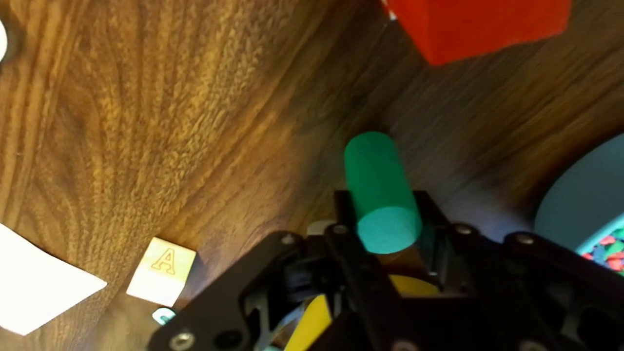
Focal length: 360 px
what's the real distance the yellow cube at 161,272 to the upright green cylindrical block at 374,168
0.16 m.
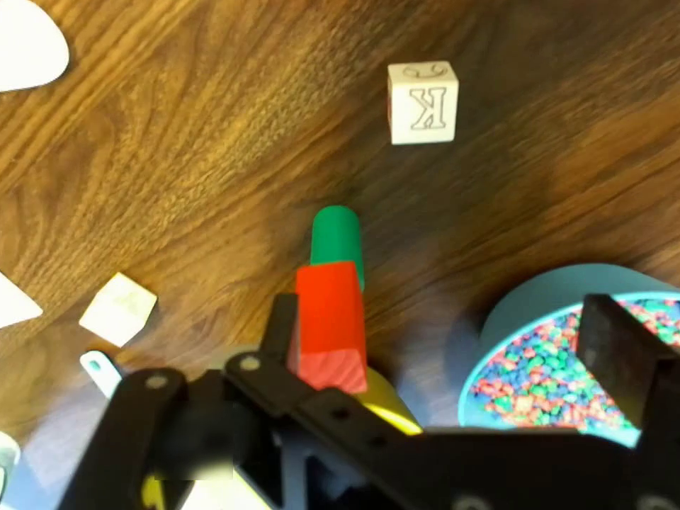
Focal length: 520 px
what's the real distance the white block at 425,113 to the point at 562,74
0.08 m.
